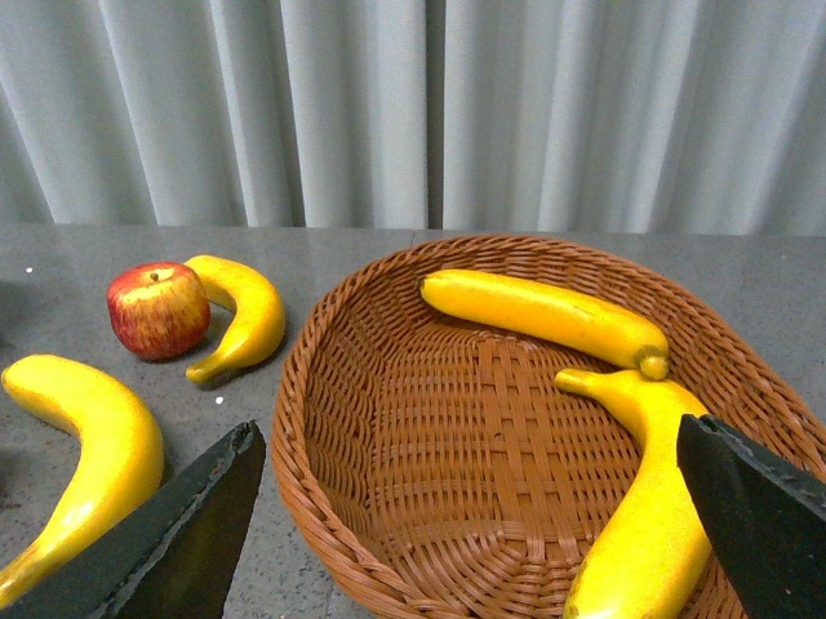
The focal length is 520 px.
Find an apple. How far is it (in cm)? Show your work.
Position in the image: (156, 299)
Endpoints: (150, 263), (169, 358)
Apparent size = sqrt((169 - 150)^2 + (358 - 263)^2) = 97 px
Physical size: about 7.4 cm
Distance = focal length * physical size / apparent size = 520 * 7.4 / 97 = 39.7 cm
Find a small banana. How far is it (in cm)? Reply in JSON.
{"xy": [640, 570], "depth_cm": 19.2}
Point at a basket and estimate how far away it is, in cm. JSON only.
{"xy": [452, 484], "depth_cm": 27.6}
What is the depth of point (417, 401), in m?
0.334
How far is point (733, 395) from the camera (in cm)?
28.0
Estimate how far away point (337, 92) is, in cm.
58.7
